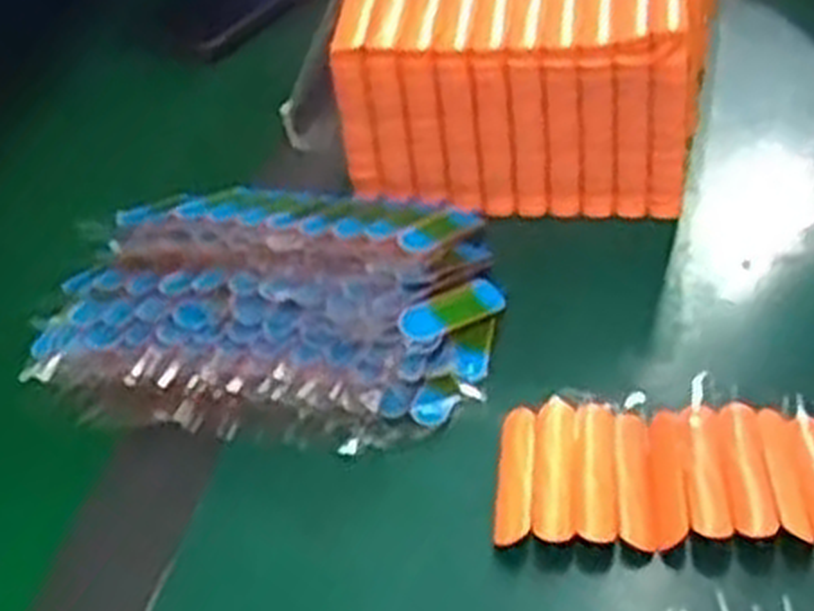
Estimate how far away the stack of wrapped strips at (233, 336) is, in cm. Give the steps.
Endpoints: (61, 285), (496, 340)
Actual size ≈ 18.7 cm
Size in the image = √((496 - 61)² + (340 - 285)²) = 438 px
Focal length ≈ 1260 px
Distance from the camera = focal length × actual size / size in the image = 1260 × 18.7 / 438 = 53.8 cm
